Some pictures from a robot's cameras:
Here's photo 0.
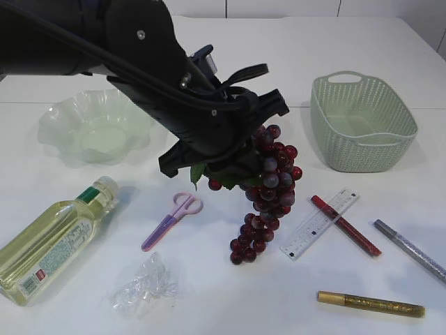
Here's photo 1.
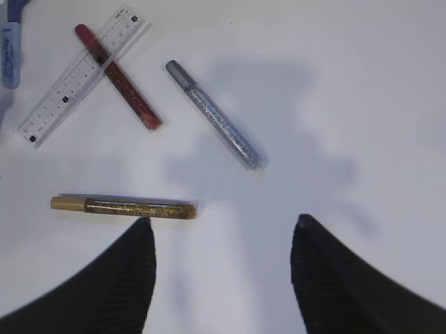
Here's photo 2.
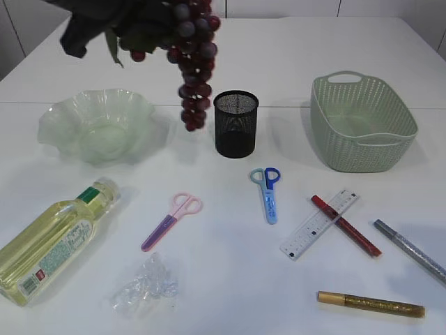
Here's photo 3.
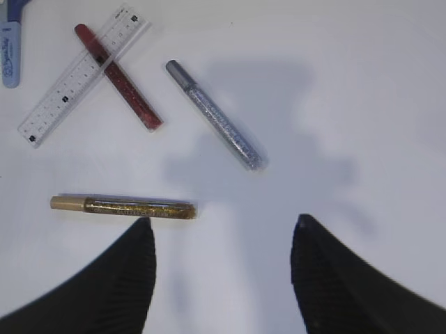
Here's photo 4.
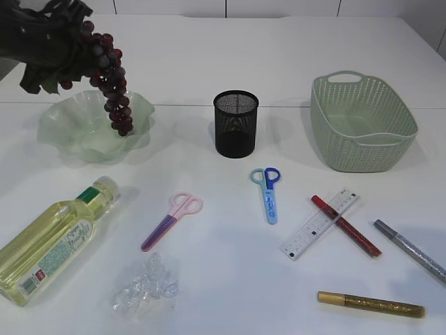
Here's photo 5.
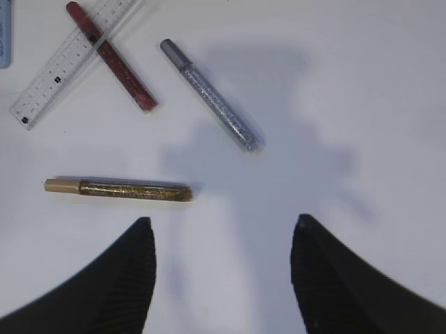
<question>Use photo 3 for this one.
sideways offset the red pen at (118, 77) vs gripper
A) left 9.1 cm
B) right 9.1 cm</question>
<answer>A)</answer>
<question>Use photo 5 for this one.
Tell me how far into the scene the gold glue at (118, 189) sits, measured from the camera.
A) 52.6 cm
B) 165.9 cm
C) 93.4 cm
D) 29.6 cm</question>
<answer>D)</answer>
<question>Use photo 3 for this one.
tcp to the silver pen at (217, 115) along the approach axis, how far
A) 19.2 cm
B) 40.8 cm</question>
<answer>A)</answer>
